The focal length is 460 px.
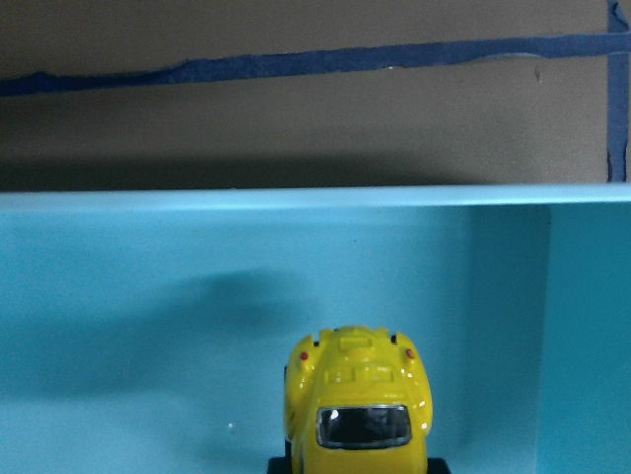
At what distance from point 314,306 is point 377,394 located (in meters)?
0.097

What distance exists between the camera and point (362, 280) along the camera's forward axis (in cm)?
21.4

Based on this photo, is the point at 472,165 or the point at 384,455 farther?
the point at 472,165

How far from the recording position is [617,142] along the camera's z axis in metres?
0.213

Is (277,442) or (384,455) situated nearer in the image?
(384,455)

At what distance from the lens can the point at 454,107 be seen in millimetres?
207

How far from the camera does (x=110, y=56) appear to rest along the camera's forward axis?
19.7 cm

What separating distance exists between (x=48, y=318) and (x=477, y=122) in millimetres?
216

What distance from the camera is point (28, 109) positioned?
0.653 ft

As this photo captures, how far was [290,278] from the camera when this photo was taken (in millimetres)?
212

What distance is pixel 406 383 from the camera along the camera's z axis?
12.5 cm

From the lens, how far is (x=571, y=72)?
20.7cm

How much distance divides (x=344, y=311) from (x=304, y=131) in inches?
3.36

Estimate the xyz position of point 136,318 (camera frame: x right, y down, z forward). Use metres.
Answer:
(-0.084, 0.038, 0.212)

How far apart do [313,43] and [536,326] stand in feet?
0.555

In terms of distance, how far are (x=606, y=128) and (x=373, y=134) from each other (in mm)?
110

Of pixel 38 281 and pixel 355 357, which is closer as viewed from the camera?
pixel 355 357

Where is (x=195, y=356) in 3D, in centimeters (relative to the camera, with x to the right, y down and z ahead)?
(-5.7, 5.7, 21.5)

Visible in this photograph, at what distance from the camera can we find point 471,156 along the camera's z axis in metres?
0.211

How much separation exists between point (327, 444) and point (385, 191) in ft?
0.215

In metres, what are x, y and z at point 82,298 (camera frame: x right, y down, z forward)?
(-0.107, 0.029, 0.209)
